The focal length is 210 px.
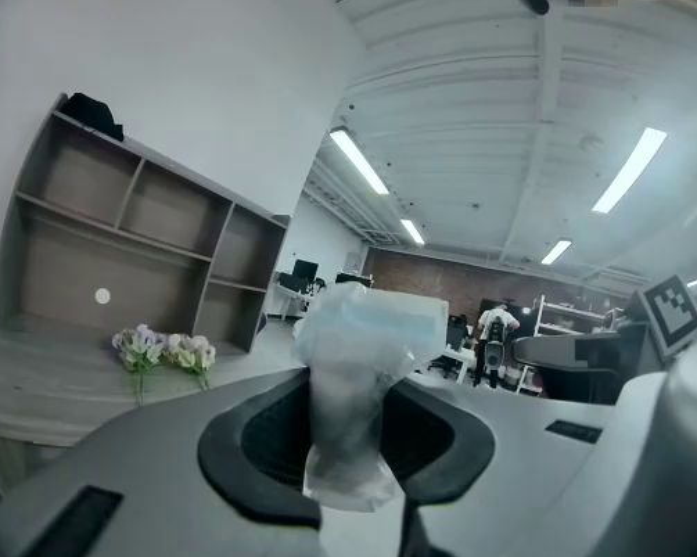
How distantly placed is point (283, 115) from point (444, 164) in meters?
2.223

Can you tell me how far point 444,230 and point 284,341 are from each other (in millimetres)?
3807

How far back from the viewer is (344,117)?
1971 mm

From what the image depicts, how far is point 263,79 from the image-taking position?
25.65 inches

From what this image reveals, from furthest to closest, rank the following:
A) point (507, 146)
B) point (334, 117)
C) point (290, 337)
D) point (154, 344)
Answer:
point (290, 337) > point (334, 117) > point (507, 146) > point (154, 344)

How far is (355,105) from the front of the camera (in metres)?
1.777

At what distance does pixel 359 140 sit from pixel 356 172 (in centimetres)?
74.6

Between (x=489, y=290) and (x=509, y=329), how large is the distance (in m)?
1.455

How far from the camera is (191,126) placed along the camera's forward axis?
0.517 metres

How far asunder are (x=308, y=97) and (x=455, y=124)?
5.170 ft

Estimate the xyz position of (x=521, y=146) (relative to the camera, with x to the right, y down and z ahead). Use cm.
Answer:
(176.2, -130.3, 152.5)

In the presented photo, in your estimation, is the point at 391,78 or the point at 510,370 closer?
the point at 391,78

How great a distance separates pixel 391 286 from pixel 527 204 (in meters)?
3.841

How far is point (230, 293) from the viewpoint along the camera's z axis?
2.736ft

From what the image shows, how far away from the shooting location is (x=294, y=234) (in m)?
4.225

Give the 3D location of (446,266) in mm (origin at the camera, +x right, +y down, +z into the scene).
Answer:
(2476, -278, 4991)

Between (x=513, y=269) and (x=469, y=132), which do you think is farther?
(x=513, y=269)

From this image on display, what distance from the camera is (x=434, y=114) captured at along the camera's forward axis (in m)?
1.608

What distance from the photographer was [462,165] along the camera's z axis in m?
2.186

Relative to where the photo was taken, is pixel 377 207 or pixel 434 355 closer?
pixel 434 355

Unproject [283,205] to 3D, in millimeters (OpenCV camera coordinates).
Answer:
(-311, -346, 934)

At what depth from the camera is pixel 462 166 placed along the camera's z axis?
220.8cm

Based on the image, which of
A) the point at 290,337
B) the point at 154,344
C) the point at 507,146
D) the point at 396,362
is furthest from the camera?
the point at 290,337
